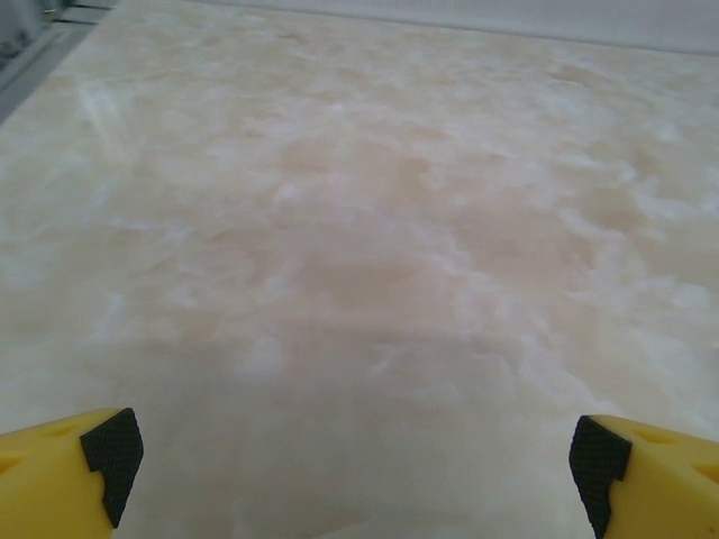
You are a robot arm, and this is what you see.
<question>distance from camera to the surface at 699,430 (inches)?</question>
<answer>6.7 in</answer>
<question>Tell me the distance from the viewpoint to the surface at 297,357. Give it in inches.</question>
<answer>7.0 in</answer>
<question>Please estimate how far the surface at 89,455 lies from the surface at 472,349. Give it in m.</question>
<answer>0.145 m</answer>
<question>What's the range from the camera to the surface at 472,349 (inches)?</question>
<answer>7.3 in</answer>
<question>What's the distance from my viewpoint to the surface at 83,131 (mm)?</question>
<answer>256 mm</answer>
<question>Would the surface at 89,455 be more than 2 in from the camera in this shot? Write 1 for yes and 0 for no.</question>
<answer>1</answer>
